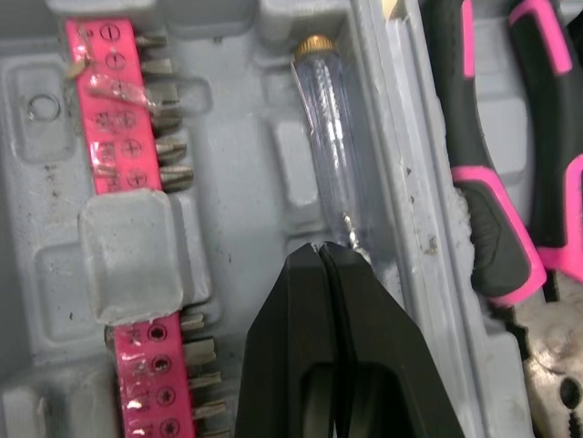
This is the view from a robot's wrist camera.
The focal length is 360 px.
In this picture, how far from the camera is the spot at pixel (x=536, y=361)?
Roughly 10.8 centimetres.
The spot at pixel (x=77, y=276) is how far from the camera?
Roughly 9.6 centimetres.
how about the spot at pixel (x=535, y=421), is it farther than 5.8 centimetres from the camera
Write 1 for yes and 0 for no.
1
What's the camera depth reading for the spot at pixel (x=255, y=124)?
Roughly 10.6 centimetres.
does the camera sit more than 20 centimetres from the spot at pixel (x=432, y=198)
Write 1 for yes and 0 for no.
0
Check whether the distance from the camera to the spot at pixel (x=197, y=153) exceeds 25 centimetres. Write 1 for yes and 0 for no.
0
